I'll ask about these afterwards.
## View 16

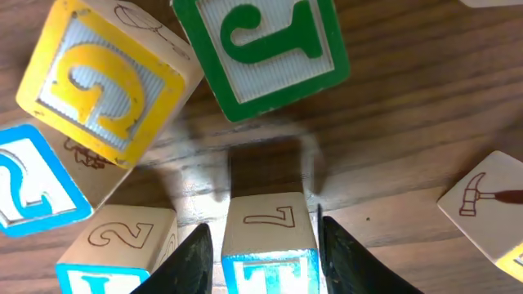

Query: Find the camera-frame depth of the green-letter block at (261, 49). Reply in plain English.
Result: In this image, the depth of the green-letter block at (261, 49) is roughly 2.1 in.
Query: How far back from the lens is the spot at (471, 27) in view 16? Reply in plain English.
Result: The depth of the spot at (471, 27) in view 16 is 3.2 in.
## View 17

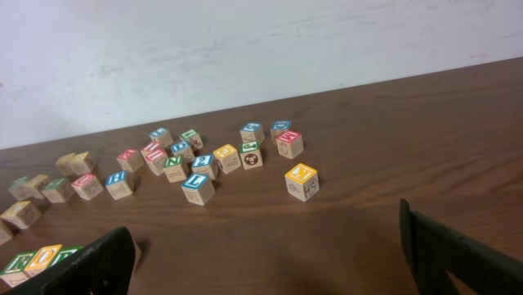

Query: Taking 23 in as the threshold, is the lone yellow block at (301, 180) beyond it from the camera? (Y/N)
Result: N
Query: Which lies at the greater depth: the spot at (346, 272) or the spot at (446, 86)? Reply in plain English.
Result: Of the spot at (346, 272) and the spot at (446, 86), the one farther from the camera is the spot at (446, 86).
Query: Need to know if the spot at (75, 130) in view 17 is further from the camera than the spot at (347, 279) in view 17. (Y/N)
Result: Y
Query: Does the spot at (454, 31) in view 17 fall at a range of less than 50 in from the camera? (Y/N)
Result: Y
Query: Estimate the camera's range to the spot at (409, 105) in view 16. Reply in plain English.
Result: Looking through the camera, the spot at (409, 105) in view 16 is about 3.5 in away.
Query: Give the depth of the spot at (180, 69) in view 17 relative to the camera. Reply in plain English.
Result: The depth of the spot at (180, 69) in view 17 is 23.0 in.
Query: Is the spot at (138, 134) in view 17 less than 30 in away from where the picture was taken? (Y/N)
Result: Y
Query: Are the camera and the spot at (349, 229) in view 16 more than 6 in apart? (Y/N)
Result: N
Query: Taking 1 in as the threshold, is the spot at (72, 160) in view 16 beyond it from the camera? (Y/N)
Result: Y
